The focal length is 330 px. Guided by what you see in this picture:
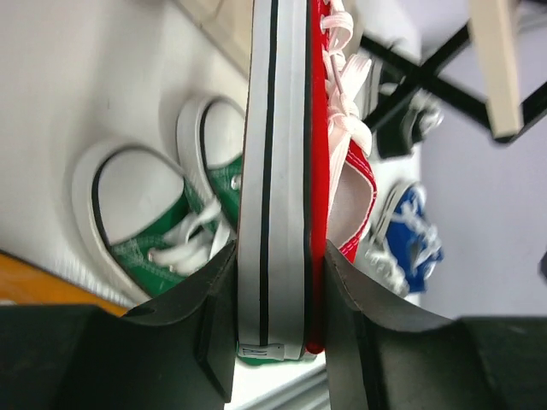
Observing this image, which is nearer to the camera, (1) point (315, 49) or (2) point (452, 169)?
(1) point (315, 49)

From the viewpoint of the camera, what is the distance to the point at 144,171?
0.228m

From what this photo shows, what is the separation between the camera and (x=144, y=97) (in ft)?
0.889

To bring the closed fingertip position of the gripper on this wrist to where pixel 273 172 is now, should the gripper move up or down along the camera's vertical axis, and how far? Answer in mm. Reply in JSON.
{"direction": "up", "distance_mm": 31}

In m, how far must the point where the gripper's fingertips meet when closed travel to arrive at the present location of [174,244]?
0.113

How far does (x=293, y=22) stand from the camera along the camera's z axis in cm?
13.7

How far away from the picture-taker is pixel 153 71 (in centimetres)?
27.7

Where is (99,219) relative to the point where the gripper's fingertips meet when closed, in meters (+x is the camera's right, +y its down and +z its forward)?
(-0.116, -0.010, 0.064)

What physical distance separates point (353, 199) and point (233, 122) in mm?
159

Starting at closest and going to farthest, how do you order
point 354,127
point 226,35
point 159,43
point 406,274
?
point 354,127, point 159,43, point 226,35, point 406,274

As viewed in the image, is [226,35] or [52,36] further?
[226,35]

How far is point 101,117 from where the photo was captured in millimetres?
245

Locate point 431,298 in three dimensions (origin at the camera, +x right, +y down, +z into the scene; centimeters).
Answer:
(38.7, 23.5, 83.7)

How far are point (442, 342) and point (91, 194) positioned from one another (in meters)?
0.221

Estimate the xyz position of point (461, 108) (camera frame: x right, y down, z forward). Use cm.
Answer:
(21.3, -11.2, 38.3)

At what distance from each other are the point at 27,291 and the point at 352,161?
18.3 centimetres

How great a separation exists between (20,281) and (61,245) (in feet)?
0.169

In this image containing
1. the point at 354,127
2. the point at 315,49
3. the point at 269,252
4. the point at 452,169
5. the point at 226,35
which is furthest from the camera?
the point at 452,169

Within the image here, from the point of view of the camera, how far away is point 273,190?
121mm

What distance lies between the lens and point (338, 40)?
171mm

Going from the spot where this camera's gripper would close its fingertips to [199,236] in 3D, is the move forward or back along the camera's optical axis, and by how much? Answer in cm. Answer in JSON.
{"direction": "forward", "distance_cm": 9.2}

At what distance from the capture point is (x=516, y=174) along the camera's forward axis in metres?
0.747

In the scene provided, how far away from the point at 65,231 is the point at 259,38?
18.4 cm

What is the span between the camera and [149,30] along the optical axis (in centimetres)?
27.6

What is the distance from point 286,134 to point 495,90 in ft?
0.839

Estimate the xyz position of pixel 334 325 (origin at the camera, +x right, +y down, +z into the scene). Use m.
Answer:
(0.017, 0.036, 0.099)

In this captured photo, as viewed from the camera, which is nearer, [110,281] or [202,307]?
[202,307]
